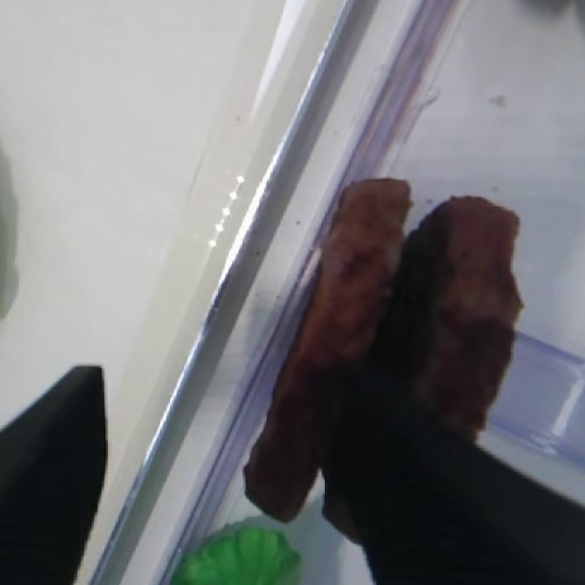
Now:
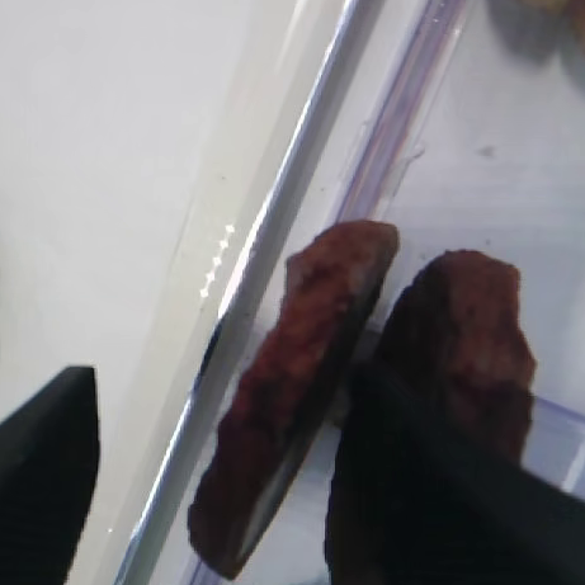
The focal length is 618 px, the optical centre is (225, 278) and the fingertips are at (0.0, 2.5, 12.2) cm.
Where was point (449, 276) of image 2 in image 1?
[451, 221]
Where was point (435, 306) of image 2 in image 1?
[436, 249]
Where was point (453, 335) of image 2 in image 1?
[448, 276]
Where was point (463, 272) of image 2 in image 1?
[464, 217]
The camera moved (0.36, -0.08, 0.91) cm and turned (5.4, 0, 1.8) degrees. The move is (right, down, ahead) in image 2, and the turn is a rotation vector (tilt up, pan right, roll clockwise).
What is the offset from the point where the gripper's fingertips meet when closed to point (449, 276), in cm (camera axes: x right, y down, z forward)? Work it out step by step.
Same point in image 1: (451, 221)
Lens distortion: small
With the camera's turn undone = (451, 221) rotated by (-5.4, 0, -1.8) degrees = (449, 272)
Parallax in y = 272 - 276 = -4 px, too small to triangulate
Estimated depth ~ 13.0 cm
Right of the camera = (x - centre x) * depth / focal length = (449 - 225) * 13.0 / 618 = 4.7 cm
Down from the camera = (y - centre y) * depth / focal length = (276 - 278) * 13.0 / 618 = 0.0 cm
Offset = (right, down, depth) - fingertips = (4.7, 0.0, 13.0) - (0.0, 2.5, 12.2) = (4.7, -2.5, 0.8) cm
Between the fingers? no
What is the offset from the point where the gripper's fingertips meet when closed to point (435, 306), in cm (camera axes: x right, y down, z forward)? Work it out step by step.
Same point in image 1: (436, 249)
Lens distortion: small
With the camera's turn undone = (436, 249) rotated by (-5.4, 0, -1.8) degrees = (436, 301)
Parallax in y = 301 - 306 = -5 px, too small to triangulate
Estimated depth ~ 13.1 cm
Right of the camera = (x - centre x) * depth / focal length = (435 - 225) * 13.1 / 618 = 4.5 cm
Down from the camera = (y - centre y) * depth / focal length = (306 - 278) * 13.1 / 618 = 0.6 cm
Offset = (right, down, depth) - fingertips = (4.5, 0.6, 13.1) - (0.0, 2.5, 12.2) = (4.5, -1.9, 0.9) cm
Between the fingers? maybe
